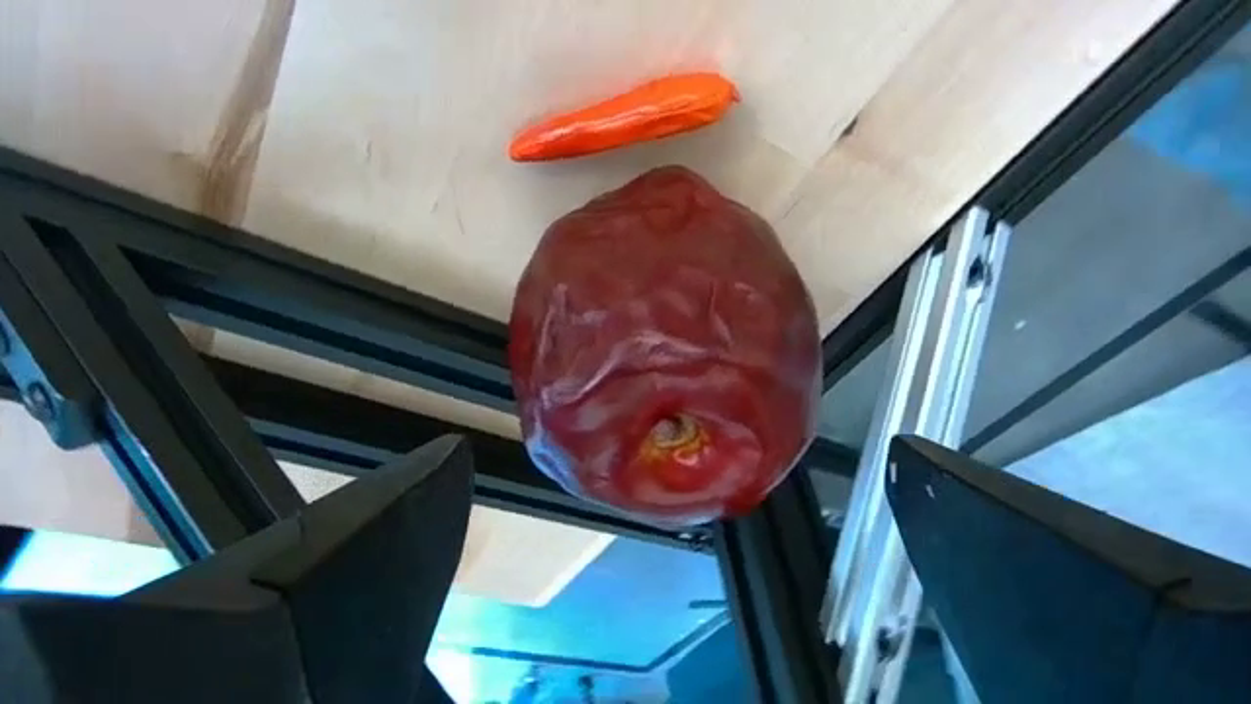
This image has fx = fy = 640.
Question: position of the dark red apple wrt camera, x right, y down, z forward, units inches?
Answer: (0.3, -0.1, 4.8)

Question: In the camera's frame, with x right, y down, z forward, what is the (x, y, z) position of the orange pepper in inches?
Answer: (0.0, -2.4, 6.2)

